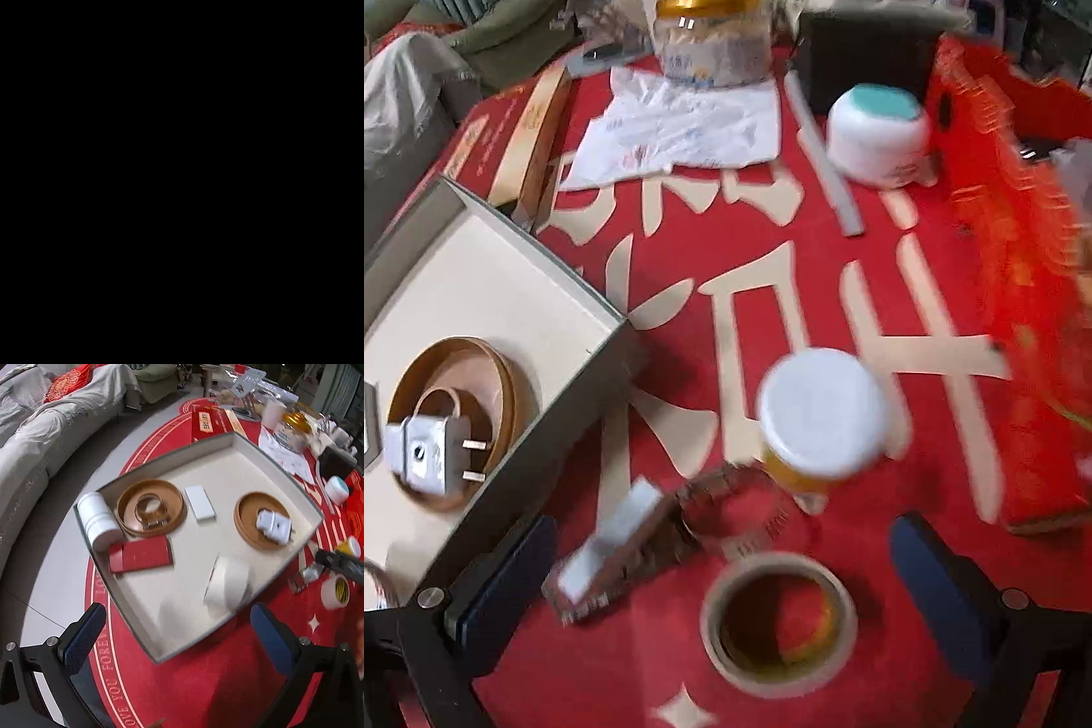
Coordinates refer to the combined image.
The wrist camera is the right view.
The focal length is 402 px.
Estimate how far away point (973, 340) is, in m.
0.169
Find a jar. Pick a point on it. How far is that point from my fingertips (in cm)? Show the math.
Where the fingertips would meet: at (725, 508), depth ≈ 12.9 cm
Jar: at (823, 424), depth ≈ 10.0 cm
Ahead = object depth − fingertip depth = 10.0 − 12.9 = -2.9 cm
Right of the fingertips ≈ 2.4 cm
Down from the fingertips ≈ -3.0 cm
Distance = √(ahead² + right² + down²) = √((-2.9)² + 2.4² + (-3.0)²) = 4.8 cm
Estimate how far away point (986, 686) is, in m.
0.044
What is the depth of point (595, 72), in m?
0.331
